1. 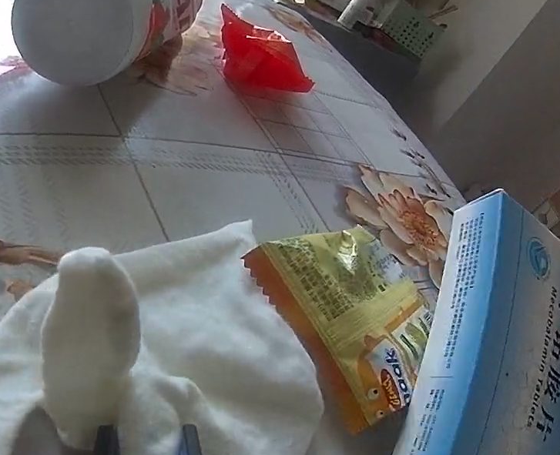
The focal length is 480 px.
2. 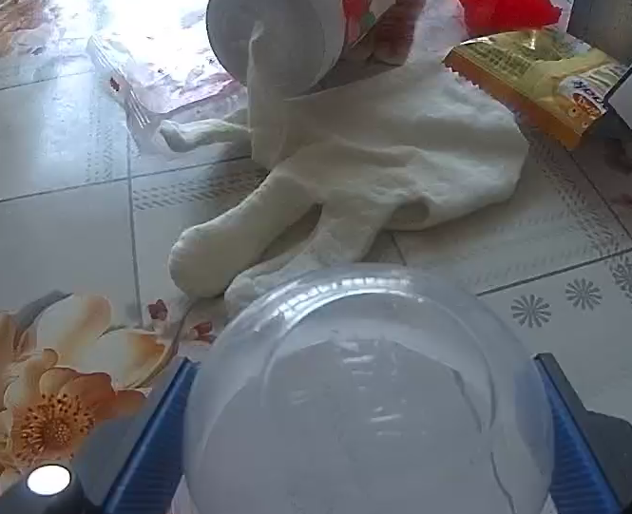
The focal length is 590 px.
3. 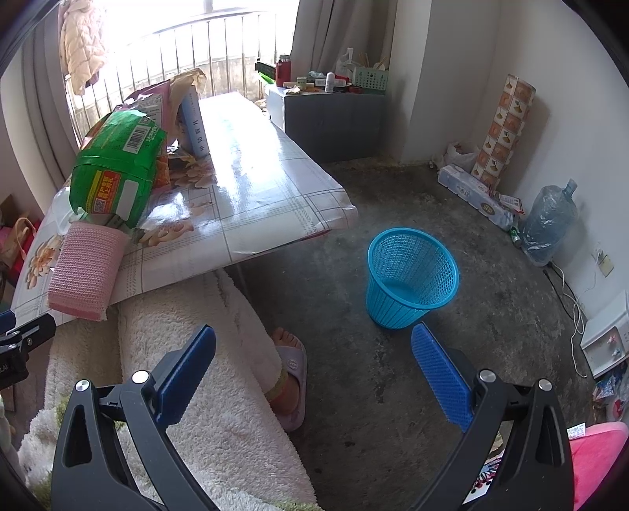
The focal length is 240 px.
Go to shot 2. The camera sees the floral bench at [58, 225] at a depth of 9.2 inches.
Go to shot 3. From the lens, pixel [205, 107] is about 28.7 inches away.
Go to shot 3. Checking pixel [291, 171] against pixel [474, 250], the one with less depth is pixel [291, 171].
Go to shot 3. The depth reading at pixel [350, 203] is 11.2 inches.
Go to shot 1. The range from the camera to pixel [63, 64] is 7.7 inches.
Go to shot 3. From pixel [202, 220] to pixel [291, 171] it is 5.4 inches.
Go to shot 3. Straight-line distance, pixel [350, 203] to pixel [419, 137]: 49.6 inches.
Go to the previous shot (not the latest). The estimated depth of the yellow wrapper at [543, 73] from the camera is 9.7 inches.
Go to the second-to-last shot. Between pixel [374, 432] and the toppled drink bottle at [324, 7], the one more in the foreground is pixel [374, 432].
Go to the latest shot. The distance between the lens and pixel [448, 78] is 35.1 inches.
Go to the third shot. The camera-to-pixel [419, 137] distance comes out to 46.9 inches.
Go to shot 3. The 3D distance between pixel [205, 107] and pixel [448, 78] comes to 49.3 inches.
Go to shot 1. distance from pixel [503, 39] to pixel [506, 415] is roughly 54.8 inches
